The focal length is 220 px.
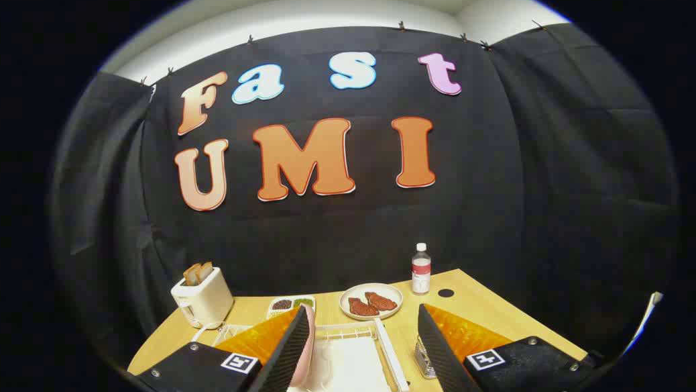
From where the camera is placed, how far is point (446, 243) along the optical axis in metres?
0.786

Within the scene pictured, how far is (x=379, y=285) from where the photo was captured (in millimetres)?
661

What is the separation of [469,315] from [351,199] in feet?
1.845

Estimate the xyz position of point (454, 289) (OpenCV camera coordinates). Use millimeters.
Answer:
(343, 338, 584)

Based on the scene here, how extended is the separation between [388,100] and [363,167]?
0.310 m

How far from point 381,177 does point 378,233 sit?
227mm

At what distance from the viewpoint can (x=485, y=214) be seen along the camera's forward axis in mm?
760

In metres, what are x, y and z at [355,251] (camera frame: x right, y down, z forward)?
(0.024, 0.228, 0.769)

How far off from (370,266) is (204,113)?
973mm

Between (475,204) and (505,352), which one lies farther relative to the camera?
(475,204)

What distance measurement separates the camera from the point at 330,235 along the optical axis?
76.2 cm

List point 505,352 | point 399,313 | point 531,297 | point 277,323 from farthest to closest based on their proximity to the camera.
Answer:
point 531,297 → point 399,313 → point 277,323 → point 505,352

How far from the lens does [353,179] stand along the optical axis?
75.3cm

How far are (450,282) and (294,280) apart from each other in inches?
22.67

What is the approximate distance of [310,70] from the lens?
2.342ft

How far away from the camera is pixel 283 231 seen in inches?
29.69

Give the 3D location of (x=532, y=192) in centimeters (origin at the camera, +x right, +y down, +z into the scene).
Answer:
(73.4, -4.4, 65.2)

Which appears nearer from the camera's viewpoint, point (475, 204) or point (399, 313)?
point (399, 313)

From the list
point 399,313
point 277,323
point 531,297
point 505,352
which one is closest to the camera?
point 505,352

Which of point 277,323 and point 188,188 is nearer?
point 277,323

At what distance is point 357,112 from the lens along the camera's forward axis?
734 mm

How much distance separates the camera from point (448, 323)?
94 millimetres

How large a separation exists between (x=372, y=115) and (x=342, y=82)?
0.193 meters
